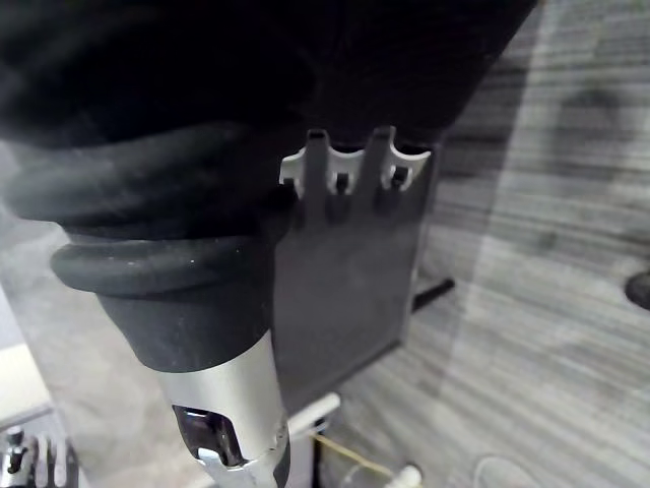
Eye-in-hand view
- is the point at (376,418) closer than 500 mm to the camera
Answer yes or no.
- No.
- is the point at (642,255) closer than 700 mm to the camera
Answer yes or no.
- Yes.
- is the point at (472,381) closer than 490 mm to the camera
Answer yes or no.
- No.
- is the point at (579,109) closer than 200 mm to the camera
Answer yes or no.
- No.
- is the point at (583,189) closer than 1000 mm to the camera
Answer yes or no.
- Yes.
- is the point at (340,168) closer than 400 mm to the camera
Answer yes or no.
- Yes.
